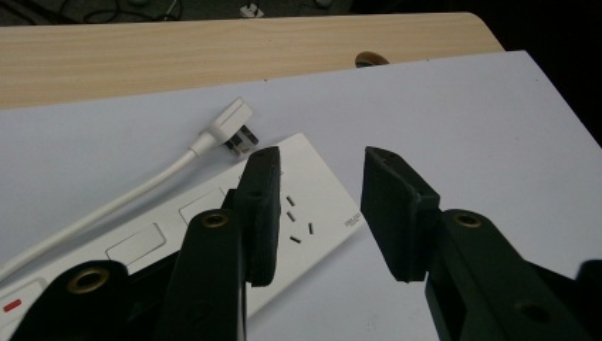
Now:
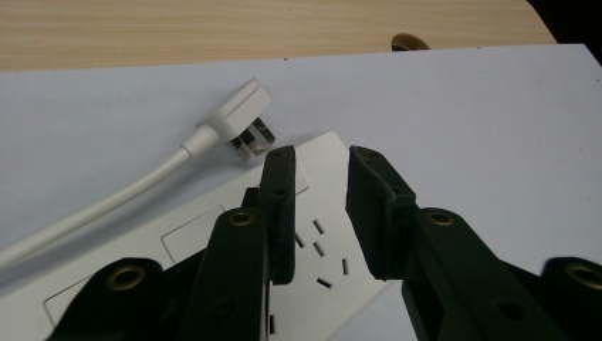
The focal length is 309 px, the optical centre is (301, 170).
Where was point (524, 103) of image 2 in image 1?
[468, 103]
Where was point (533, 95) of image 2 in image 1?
[475, 97]
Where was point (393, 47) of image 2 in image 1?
[358, 63]
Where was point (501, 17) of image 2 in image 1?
[454, 32]
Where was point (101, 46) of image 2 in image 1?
[124, 78]
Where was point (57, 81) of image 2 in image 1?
[97, 107]
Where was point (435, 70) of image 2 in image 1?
[389, 81]
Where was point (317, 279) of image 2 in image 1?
[289, 237]
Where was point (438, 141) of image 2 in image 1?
[390, 137]
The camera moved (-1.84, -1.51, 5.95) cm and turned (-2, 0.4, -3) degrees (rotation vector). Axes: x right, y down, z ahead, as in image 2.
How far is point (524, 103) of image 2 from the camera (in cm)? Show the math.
In image 1: (468, 103)
Lens distortion: small
With the camera's turn undone = (468, 103) rotated by (2, -0.4, 3) degrees = (470, 101)
Shift in x = 470 - 524 = -54 px
Pixels from centre = 470 - 301 = 169 px
Depth = (focal length * move right - pixels from centre * move ahead) / shift = (309 * (-1.84) - 169 * 5.95) / (-54) = (-568.56 - 1005.55) / (-54) = -1574.11 / (-54) = 29.2 cm
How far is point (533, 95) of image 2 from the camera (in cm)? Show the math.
In image 1: (475, 97)
Lens distortion: small
With the camera's turn undone = (475, 97) rotated by (2, -0.4, 3) degrees = (477, 95)
Shift in x = 477 - 533 = -56 px
Pixels from centre = 477 - 301 = 176 px
Depth = (focal length * move right - pixels from centre * move ahead) / shift = (309 * (-1.84) - 176 * 5.95) / (-56) = (-568.56 - 1047.2) / (-56) = -1615.76 / (-56) = 28.9 cm
